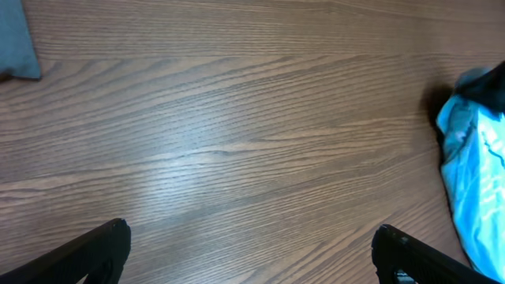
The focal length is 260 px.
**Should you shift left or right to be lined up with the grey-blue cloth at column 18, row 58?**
left

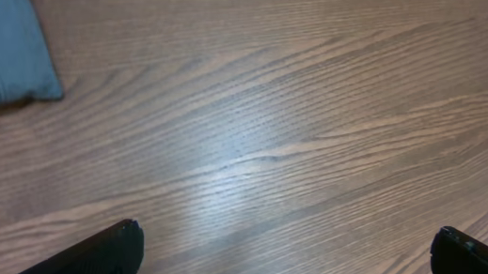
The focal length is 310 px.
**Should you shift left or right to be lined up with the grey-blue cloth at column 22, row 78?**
left

